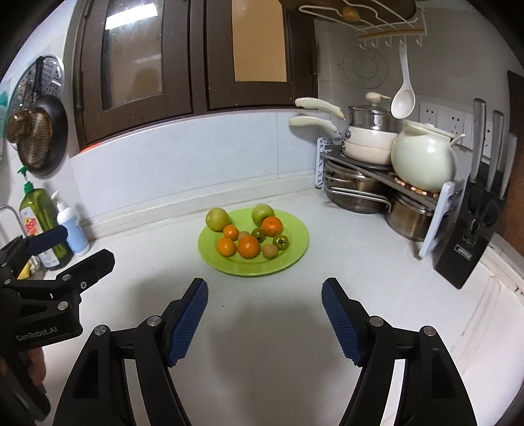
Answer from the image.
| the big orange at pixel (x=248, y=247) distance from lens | 35.6 centimetres. |
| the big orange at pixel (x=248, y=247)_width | 4.1 centimetres. |
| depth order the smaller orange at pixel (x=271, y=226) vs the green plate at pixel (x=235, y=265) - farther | The smaller orange. |
